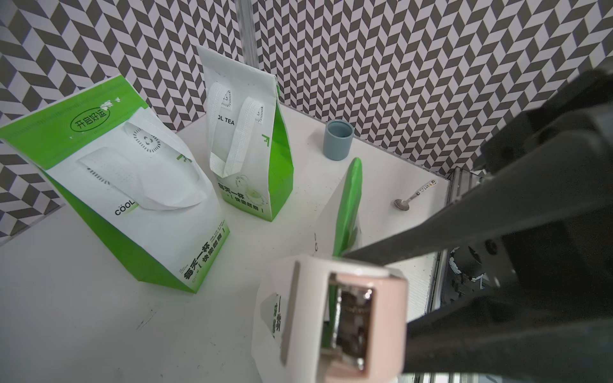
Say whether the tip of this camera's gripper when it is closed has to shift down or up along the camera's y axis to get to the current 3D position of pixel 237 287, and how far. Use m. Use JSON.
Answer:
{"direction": "down", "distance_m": 0.084}

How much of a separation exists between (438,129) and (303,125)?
1.266ft

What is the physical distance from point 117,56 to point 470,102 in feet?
2.50

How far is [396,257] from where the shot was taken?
0.246 feet

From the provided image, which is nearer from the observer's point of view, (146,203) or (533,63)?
(146,203)

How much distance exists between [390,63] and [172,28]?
20.06 inches

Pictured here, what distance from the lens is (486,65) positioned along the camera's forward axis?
0.47 m

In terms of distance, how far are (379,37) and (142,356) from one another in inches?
29.12

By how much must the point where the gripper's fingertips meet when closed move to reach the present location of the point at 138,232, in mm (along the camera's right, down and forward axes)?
(-209, -23, 143)

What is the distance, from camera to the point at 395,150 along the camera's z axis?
70.9 centimetres

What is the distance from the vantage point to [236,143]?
1.089 feet

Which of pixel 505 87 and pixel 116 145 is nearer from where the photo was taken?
pixel 116 145

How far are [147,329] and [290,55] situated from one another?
703mm

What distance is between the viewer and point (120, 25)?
39.8cm

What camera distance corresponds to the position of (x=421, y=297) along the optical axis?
41.5cm

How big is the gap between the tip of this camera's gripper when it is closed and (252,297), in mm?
318

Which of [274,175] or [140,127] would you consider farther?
[274,175]

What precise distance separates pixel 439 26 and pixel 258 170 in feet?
1.58

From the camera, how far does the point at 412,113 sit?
0.61 meters

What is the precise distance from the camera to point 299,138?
0.61 metres

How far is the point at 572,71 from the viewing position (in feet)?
1.37

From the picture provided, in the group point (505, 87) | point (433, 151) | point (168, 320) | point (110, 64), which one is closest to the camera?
point (168, 320)

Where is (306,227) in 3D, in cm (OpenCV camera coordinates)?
(-4.0, 4.5, 45.8)

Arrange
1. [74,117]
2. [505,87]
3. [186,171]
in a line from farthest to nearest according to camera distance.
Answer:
[505,87] → [186,171] → [74,117]

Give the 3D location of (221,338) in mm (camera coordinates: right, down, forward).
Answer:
(-162, 193, 333)

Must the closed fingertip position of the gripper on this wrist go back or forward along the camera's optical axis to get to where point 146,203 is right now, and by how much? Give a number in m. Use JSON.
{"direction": "forward", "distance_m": 0.137}

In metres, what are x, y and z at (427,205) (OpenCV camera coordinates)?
(0.257, -0.001, 0.545)
